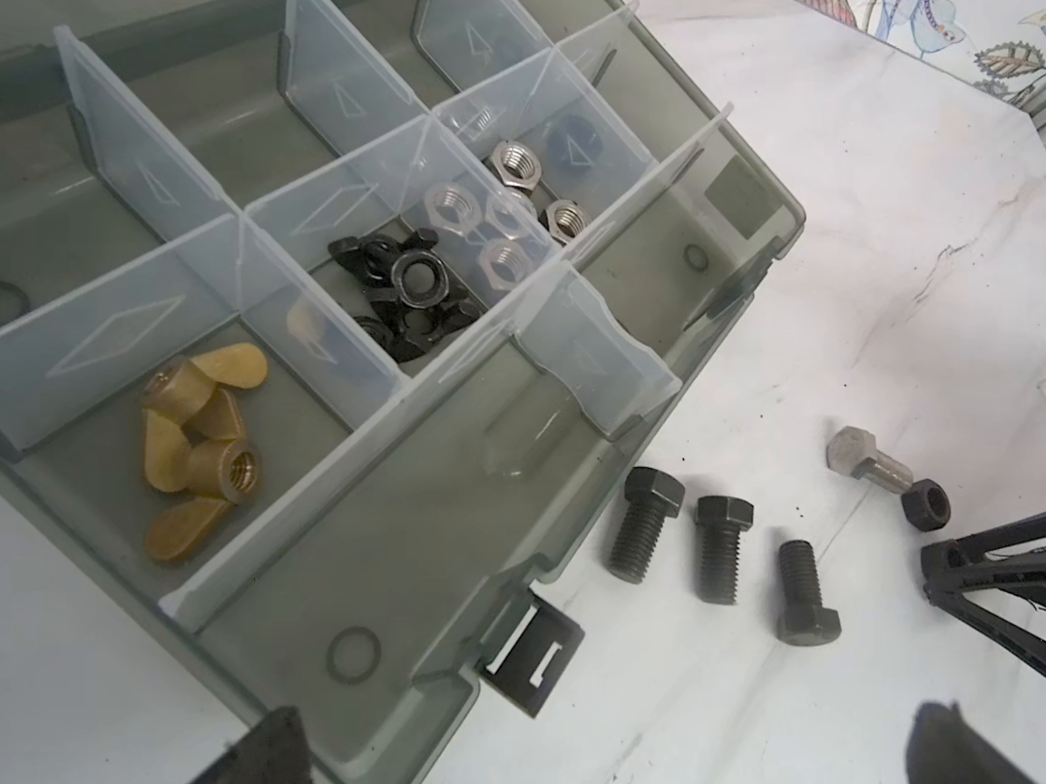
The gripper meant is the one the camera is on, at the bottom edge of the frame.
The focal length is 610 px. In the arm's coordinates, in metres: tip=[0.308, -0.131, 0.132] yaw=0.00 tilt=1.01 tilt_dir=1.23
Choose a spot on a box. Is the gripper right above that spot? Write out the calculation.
Box: at (410, 544)
Going straight down, the gripper lands at: (465, 738)
Offset right in the picture ≈ -0.011 m
Offset up in the picture ≈ 0.054 m
Picture right, in the arm's axes = (cos(yaw), sin(yaw)) = (cos(0.00), sin(0.00)) = (1.000, 0.000)
Picture up, in the arm's axes = (-sin(yaw), cos(yaw)) = (0.000, 1.000)
Move = offset right × picture right + offset up × picture up = -0.011 × (1.000, 0.000) + 0.054 × (0.000, 1.000) = (-0.011, 0.054) m
New position = tip + move = (0.308, -0.131) + (-0.011, 0.054) = (0.297, -0.077) m
Distance to move = √((-0.011)² + 0.054²) = 0.055 m
Lined up (within 0.02 m)? 0.055 ≥ 0.02, so no
